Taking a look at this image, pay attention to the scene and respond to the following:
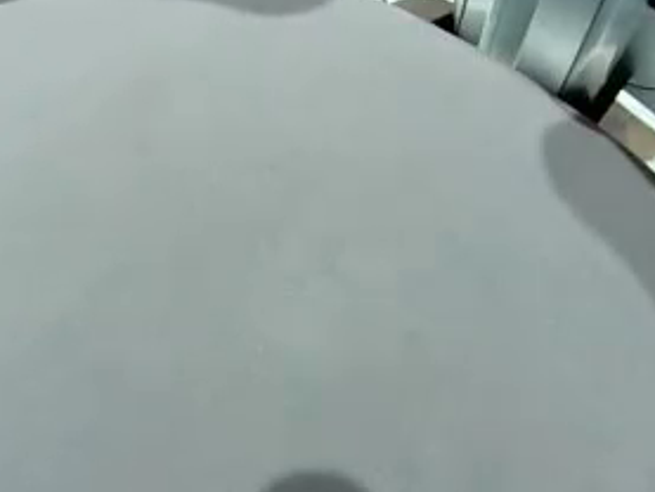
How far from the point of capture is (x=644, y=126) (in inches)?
34.54

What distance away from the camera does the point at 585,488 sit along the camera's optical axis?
267 mm

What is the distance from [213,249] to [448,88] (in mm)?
288

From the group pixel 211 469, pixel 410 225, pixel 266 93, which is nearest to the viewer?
pixel 211 469

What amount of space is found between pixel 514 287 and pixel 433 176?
113 millimetres

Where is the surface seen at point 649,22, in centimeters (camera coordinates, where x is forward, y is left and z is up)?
(85.5, -69.4, 52.9)

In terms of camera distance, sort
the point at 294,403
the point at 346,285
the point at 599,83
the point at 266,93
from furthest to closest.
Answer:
the point at 599,83
the point at 266,93
the point at 346,285
the point at 294,403

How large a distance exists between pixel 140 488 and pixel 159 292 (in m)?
0.131

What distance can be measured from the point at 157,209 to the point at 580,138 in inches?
15.98

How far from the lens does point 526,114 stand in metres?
0.470

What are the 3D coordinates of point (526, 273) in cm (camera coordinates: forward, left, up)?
(35.7, -14.9, -1.6)

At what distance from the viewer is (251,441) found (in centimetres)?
27.1

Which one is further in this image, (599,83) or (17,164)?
(599,83)

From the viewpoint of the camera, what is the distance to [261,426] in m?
0.276

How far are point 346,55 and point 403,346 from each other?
1.048ft

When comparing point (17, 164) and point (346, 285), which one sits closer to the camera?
point (346, 285)

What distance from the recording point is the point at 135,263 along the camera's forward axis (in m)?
0.334

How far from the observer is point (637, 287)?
36.3cm

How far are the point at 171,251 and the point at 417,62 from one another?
324 mm

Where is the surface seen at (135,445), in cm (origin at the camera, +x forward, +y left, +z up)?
(26.2, 11.3, -11.4)

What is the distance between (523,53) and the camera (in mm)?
779

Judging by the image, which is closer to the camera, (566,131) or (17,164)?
(17,164)

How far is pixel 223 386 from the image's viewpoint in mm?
288
